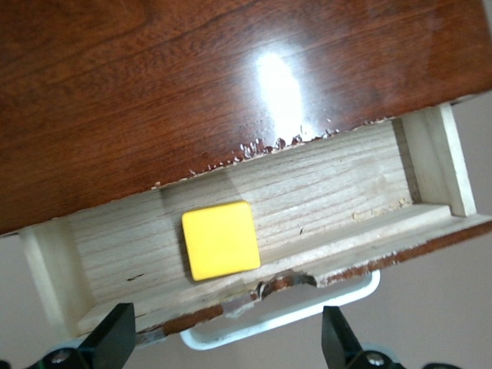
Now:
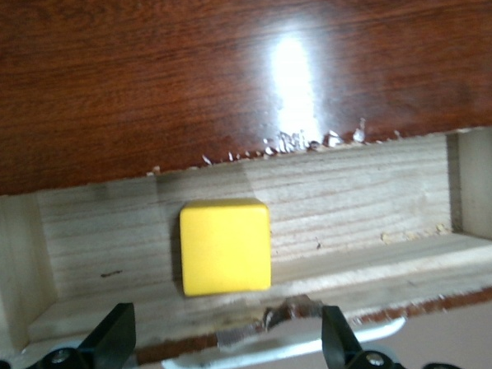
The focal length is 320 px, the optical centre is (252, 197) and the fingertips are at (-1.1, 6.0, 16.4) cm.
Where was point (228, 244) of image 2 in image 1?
[222, 236]
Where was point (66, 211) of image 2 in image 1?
[93, 232]
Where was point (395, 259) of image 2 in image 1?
[362, 231]
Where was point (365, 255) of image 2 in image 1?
[339, 232]
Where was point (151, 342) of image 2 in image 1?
[172, 317]
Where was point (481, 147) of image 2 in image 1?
[419, 130]
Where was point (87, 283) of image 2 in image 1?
[117, 287]
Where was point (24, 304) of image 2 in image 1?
[72, 305]
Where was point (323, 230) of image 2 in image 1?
[302, 217]
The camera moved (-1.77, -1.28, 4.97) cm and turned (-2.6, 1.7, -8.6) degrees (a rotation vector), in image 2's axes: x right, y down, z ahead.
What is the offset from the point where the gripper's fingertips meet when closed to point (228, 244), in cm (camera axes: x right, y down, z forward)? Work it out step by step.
In image 1: (222, 236)
Lens distortion: small
Without the rotation = (222, 236) rotated by (2.6, -1.7, 8.6) degrees = (208, 216)
Shift in y = 216 - 244 = -28 px
Pixels from centre = 216 - 197 = 19 px
Depth = (focal length · move down - pixels from centre · move ahead) / shift = (320 · (-1.28) - 19 · 4.97) / (-28) = (-409.6 - 94.43) / (-28) = -504.03 / (-28) = 18.0 cm
Right of the camera = (x - centre x) · depth / focal length = (228 - 252) · 18.0 / 320 = -1.4 cm
Down from the camera = (y - centre y) · depth / focal length = (244 - 197) · 18.0 / 320 = 2.6 cm
Offset = (right, down, depth) - fingertips = (-1.4, 2.6, 18.0) - (-1.1, 6.0, 16.4) = (-0.3, -3.4, 1.6) cm
If I closed now, would that point be between the fingertips? no
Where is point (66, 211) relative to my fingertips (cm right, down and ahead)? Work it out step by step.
In image 1: (93, 232)
Lens distortion: small
Without the rotation = (93, 232) rotated by (2.6, -1.7, 8.6) degrees = (79, 193)
Shift in y = 193 - 211 = -18 px
Pixels from centre = 193 - 197 = -4 px
Depth = (focal length · move down - pixels from centre · move ahead) / shift = (320 · (-1.28) - (-4) · 4.97) / (-18) = (-409.6 - (-19.88)) / (-18) = -389.72 / (-18) = 21.7 cm
Right of the camera ≈ -12.8 cm
Down from the camera ≈ 1.0 cm
Offset = (right, down, depth) - fingertips = (-12.8, 1.0, 21.7) - (-1.1, 6.0, 16.4) = (-11.7, -5.0, 5.3) cm
If I closed now, would that point be between the fingertips? no
